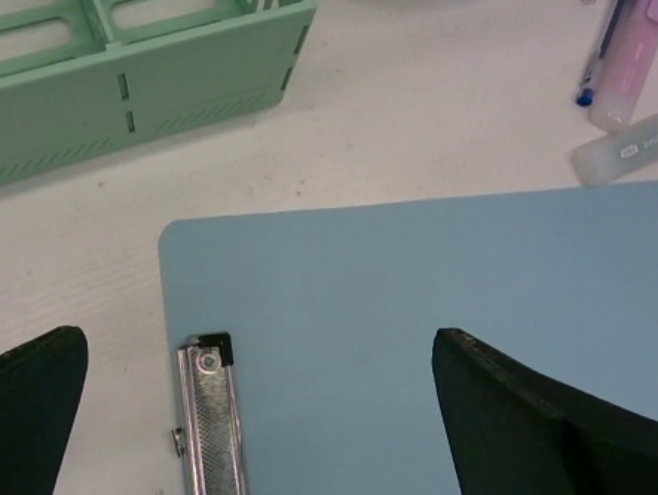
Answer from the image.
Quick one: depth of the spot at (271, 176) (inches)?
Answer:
I'd estimate 12.2 in.
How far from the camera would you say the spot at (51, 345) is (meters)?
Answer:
0.125 m.
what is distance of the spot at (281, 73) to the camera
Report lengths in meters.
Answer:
0.281 m from the camera.
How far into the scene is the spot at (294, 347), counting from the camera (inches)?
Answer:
Its depth is about 11.5 in.
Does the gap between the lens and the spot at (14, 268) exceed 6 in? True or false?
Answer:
true
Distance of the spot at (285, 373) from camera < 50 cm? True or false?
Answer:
true
